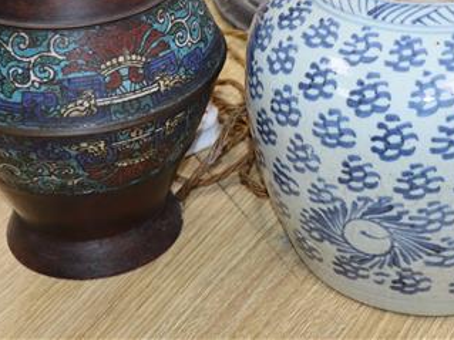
the vase foot located at (96,249) distance from lens:
112 centimetres.
depth to the point at (64,179):
104 centimetres.
distance camera to the point at (229,141):
124 centimetres.
